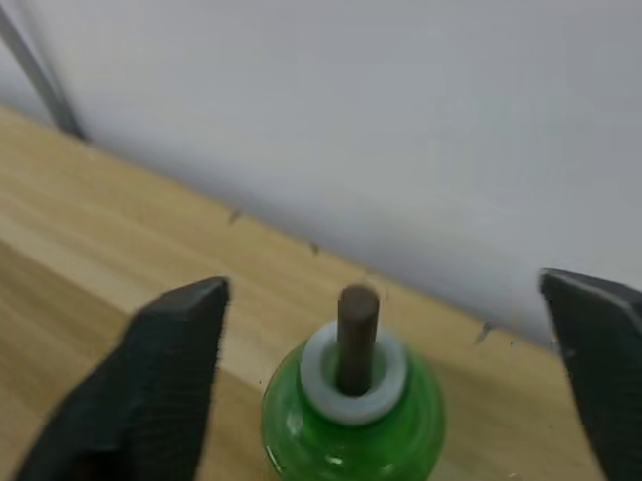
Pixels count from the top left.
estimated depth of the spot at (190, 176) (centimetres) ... 21.2
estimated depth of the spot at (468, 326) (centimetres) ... 16.5
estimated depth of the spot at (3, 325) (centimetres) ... 16.9
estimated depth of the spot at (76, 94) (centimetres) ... 21.8
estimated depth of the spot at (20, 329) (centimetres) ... 16.8
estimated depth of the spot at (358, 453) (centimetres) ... 10.2
